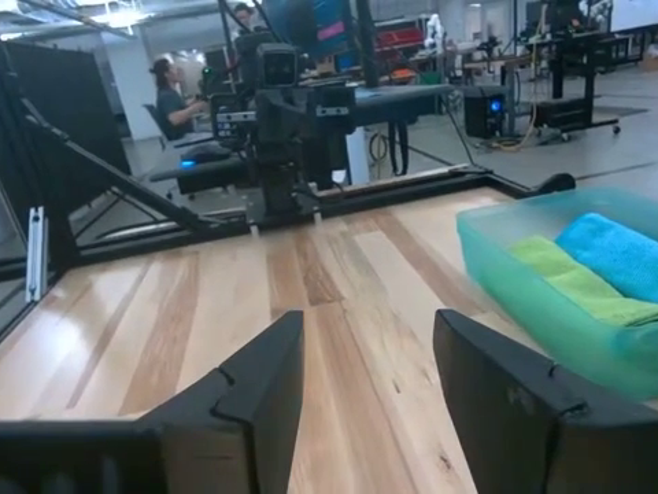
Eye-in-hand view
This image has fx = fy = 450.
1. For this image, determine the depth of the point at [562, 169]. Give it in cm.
343 centimeters.
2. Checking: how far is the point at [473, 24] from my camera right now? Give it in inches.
179 inches.
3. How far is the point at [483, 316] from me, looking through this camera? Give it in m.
0.42 meters.
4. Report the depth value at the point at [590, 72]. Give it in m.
4.29 meters.
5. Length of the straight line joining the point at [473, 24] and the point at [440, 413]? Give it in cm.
505 centimeters.
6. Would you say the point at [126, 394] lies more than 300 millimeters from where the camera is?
Yes.
